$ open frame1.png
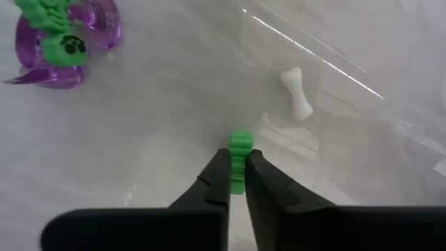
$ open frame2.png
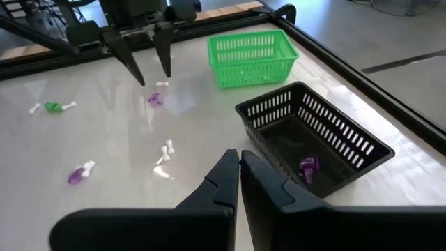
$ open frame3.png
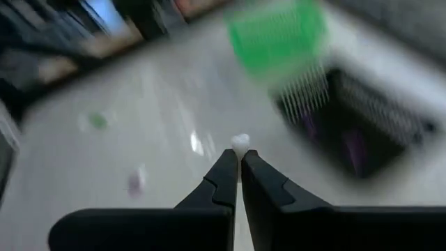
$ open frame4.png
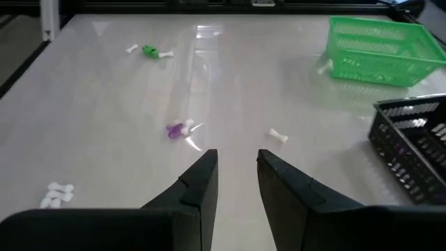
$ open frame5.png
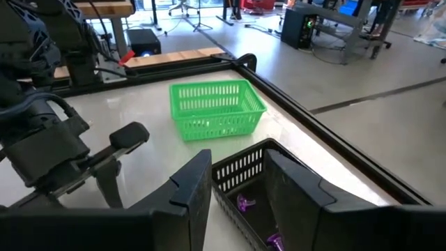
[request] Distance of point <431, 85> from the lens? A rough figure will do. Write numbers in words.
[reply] two thousand five hundred fifty-three millimetres
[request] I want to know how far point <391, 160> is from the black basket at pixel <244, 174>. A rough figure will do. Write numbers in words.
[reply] one thousand seven hundred thirteen millimetres
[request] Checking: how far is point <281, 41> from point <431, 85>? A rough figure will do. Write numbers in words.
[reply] one thousand nine hundred sixty-nine millimetres
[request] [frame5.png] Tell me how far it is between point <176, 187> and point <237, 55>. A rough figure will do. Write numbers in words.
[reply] three thousand sixty-one millimetres
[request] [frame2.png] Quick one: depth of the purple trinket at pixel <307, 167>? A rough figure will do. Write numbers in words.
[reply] two hundred eighty-five millimetres
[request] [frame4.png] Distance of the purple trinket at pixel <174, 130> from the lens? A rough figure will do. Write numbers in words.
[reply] two hundred eighty-seven millimetres
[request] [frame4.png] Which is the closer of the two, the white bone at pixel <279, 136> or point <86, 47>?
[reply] the white bone at pixel <279, 136>
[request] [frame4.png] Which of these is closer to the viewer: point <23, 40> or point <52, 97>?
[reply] point <52, 97>
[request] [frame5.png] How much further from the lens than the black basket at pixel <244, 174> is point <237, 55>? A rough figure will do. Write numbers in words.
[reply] two thousand six hundred seventy-seven millimetres
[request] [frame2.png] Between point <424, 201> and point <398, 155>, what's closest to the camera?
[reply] point <424, 201>
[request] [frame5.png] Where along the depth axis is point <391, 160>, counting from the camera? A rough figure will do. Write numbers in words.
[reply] one thousand five hundred fifty-eight millimetres
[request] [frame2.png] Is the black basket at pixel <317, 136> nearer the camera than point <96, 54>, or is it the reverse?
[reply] the black basket at pixel <317, 136>
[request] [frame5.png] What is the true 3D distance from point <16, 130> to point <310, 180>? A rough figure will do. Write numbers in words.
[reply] two hundred sixty-two millimetres
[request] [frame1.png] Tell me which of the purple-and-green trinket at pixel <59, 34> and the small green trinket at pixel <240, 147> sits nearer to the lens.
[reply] the purple-and-green trinket
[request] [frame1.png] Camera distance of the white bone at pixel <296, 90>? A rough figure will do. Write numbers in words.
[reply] one hundred seven millimetres
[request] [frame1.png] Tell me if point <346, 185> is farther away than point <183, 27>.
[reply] yes
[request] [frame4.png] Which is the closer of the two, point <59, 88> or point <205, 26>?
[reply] point <59, 88>
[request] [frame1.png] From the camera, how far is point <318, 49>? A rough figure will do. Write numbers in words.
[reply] one hundred one millimetres
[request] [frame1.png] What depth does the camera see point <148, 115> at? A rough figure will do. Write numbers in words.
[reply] one hundred seven millimetres
